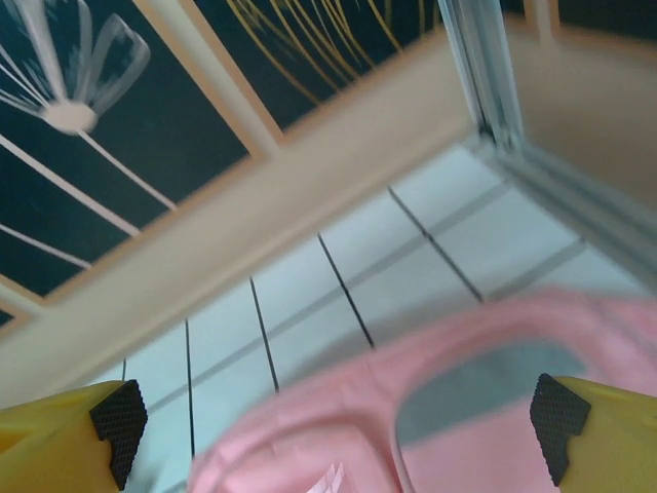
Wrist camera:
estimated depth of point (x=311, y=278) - 45.2 centimeters
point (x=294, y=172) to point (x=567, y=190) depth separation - 11.1 centimeters
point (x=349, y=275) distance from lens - 42.9 centimeters
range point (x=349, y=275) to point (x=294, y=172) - 14.4 centimeters
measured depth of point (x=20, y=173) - 39.7 centimeters
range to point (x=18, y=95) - 36.0 centimeters
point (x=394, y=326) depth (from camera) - 36.4 centimeters
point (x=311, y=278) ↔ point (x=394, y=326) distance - 12.3 centimeters
